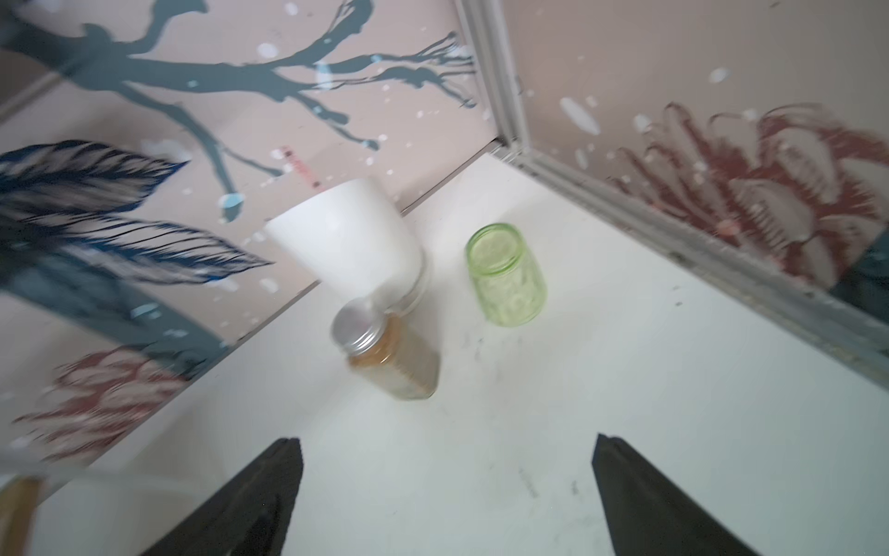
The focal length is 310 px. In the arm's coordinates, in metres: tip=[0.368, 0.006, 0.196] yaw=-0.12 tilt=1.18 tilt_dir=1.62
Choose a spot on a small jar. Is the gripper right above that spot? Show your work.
Small jar: pixel (393, 357)
Where the gripper would land: (540, 511)
Offset right in the picture ≈ -0.090 m
Offset up in the picture ≈ 0.091 m
Picture right, in the arm's axes = (cos(yaw), sin(yaw)) = (cos(-0.12), sin(-0.12)) = (0.993, -0.120)
Picture up, in the arm's axes = (-sin(yaw), cos(yaw)) = (0.120, 0.993)
Move = offset right × picture right + offset up × picture up = -0.090 × (0.993, -0.120) + 0.091 × (0.120, 0.993) = (-0.078, 0.101) m
Goal = tip + move = (0.368, 0.006) + (-0.078, 0.101) = (0.290, 0.107) m
Distance to move = √((-0.078)² + 0.101²) = 0.128 m
Lined up (within 0.02 m)? 0.128 ≥ 0.02, so no
